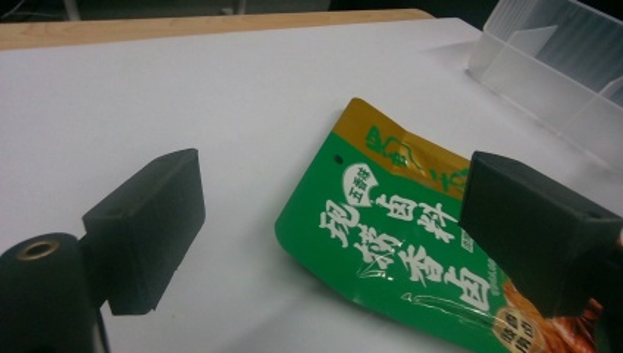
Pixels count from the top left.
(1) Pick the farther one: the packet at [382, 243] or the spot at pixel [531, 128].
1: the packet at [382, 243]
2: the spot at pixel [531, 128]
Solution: 2
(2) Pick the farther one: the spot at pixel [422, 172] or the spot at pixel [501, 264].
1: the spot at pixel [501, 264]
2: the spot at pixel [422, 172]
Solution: 2
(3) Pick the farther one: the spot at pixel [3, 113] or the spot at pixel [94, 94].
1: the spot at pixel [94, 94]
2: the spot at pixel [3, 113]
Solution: 1
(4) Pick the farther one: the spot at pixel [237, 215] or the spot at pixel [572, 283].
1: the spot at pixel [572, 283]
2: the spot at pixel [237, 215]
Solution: 2
